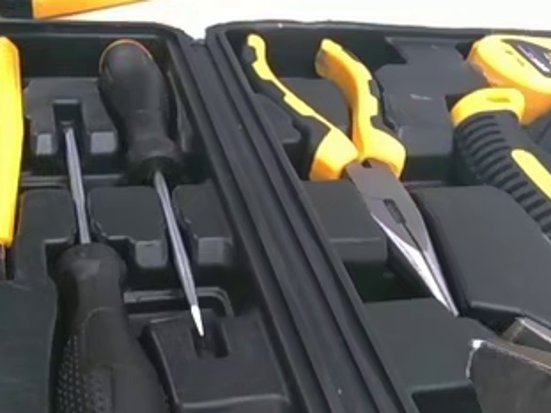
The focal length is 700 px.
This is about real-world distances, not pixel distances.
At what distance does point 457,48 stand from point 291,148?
0.133 m

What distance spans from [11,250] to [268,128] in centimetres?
9.9

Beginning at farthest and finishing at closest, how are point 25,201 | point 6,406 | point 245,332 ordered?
1. point 25,201
2. point 245,332
3. point 6,406

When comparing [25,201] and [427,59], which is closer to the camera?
[25,201]

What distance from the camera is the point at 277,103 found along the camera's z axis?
27.0 cm

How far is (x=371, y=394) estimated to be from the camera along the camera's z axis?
16.5cm

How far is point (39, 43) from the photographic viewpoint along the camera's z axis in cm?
28.2

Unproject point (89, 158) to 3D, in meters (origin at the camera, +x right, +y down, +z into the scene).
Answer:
(-0.065, -0.017, 0.240)

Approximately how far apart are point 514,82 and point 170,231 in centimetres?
17.5

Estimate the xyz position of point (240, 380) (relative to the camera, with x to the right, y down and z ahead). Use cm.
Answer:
(-0.9, 4.3, 17.0)

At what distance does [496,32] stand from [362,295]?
0.195m

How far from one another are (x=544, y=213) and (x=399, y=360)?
94 mm

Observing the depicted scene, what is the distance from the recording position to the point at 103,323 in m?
0.170

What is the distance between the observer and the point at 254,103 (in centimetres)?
26.1

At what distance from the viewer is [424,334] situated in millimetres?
189

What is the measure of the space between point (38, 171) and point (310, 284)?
0.107 m

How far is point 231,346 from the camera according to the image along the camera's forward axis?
0.177 metres

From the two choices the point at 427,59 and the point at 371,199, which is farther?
the point at 427,59

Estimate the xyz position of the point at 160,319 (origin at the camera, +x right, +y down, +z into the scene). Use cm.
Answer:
(-3.1, 3.0, 18.0)

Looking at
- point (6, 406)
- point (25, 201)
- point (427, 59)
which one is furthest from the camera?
point (427, 59)

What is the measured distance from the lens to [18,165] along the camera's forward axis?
22.1 cm

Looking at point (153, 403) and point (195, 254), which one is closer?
point (153, 403)

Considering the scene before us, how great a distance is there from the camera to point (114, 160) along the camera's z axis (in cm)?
24.3
